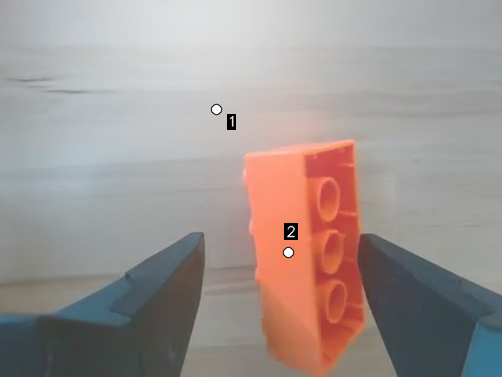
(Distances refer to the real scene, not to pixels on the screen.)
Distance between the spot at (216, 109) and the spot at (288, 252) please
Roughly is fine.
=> It comes to 56 mm.
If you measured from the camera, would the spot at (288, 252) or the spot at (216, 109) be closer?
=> Closer: the spot at (288, 252)
